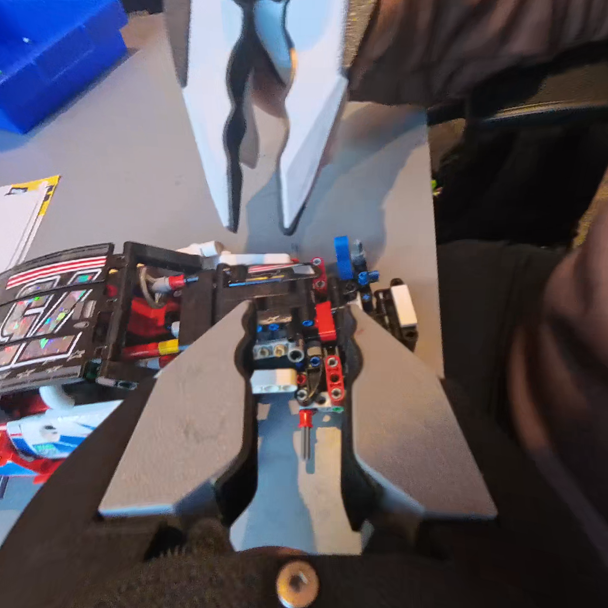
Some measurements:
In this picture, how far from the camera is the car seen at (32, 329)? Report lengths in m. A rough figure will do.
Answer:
I'd say 0.15m.
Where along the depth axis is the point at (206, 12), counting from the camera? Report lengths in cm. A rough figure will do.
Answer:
Roughly 17cm from the viewpoint.
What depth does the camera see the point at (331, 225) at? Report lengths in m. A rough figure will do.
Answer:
Roughly 0.26m from the viewpoint.
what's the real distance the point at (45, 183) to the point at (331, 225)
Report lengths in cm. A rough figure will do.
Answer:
It comes to 29cm.
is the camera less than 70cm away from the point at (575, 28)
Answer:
yes
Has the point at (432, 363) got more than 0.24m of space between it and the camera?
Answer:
no
